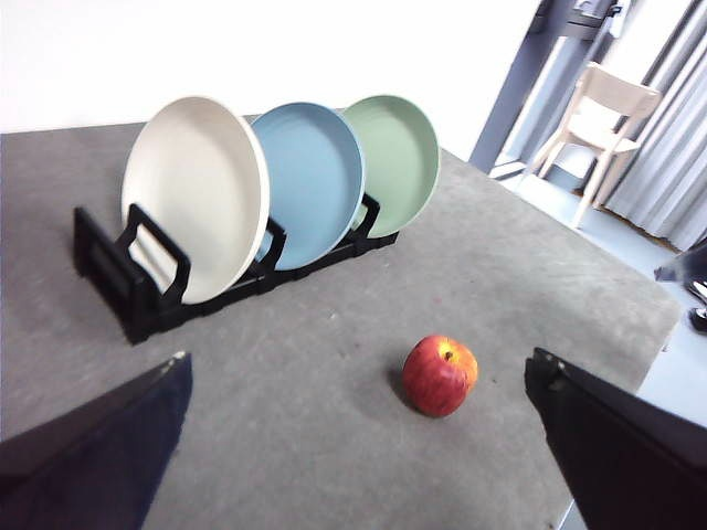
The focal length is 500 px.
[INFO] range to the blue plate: 58.9 cm
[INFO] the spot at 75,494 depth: 8.6 cm
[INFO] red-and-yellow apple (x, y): 440,374
